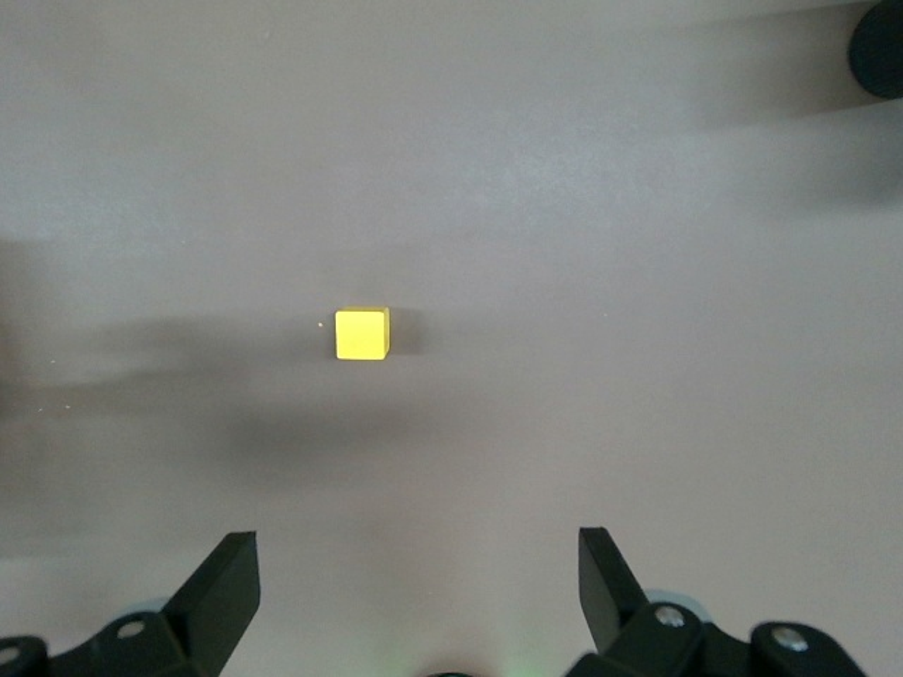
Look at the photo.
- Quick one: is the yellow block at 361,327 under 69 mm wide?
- yes
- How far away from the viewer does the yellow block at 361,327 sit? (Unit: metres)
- The depth is 0.548 m.
